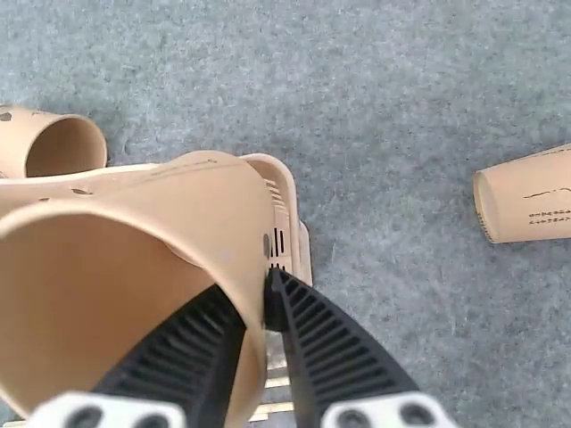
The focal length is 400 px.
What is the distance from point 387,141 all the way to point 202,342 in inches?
10.54

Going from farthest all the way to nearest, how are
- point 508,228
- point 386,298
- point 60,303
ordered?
point 386,298
point 508,228
point 60,303

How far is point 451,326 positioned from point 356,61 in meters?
0.228

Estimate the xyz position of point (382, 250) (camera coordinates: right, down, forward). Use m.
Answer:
(0.068, 0.028, 0.311)

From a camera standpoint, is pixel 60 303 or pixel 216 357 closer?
pixel 216 357

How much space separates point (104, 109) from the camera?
36.0cm

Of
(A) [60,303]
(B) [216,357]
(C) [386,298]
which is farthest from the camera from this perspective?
(C) [386,298]

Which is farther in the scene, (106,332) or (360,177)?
(360,177)

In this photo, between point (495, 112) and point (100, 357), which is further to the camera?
point (495, 112)

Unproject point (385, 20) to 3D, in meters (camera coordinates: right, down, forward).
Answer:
(0.079, -0.168, 0.351)

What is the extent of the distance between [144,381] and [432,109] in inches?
12.19

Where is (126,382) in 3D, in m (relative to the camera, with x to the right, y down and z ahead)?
(-0.034, 0.034, 0.082)

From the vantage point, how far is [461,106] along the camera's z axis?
32.8 cm

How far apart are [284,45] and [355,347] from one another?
0.318 meters

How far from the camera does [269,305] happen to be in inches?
4.78

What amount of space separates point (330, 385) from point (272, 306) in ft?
0.130

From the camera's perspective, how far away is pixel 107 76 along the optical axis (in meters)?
0.366

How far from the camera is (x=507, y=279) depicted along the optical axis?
0.979ft

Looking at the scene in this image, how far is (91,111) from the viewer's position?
14.21 inches

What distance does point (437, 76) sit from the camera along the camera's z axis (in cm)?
33.5

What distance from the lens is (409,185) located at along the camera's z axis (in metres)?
0.319

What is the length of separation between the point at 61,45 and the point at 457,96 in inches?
14.18

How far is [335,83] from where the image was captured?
1.125 feet
